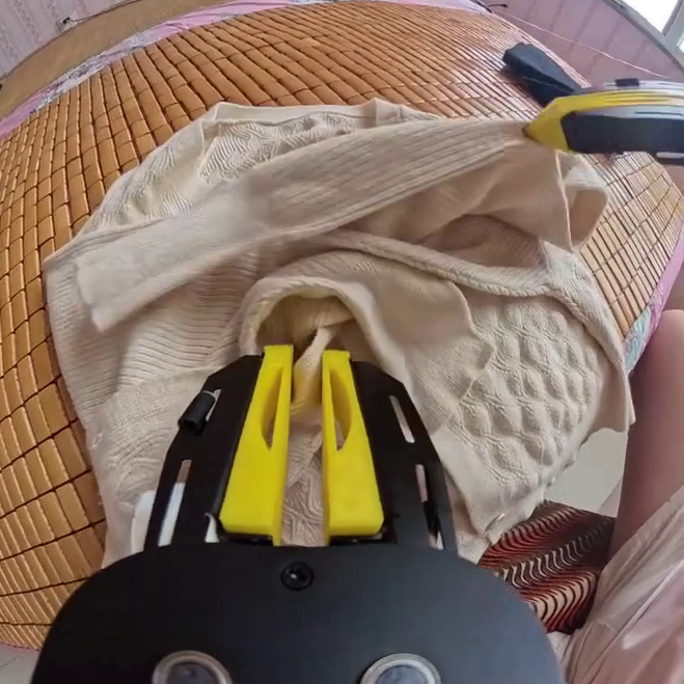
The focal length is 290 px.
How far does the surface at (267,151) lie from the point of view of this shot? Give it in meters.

About 0.231 m.

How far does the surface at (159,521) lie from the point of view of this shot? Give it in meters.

About 0.053 m.

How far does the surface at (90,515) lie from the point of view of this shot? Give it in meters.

About 0.146 m.

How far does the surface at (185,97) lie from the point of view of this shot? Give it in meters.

About 0.256 m.

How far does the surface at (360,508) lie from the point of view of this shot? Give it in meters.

About 0.064 m.

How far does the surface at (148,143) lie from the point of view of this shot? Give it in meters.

About 0.233 m.

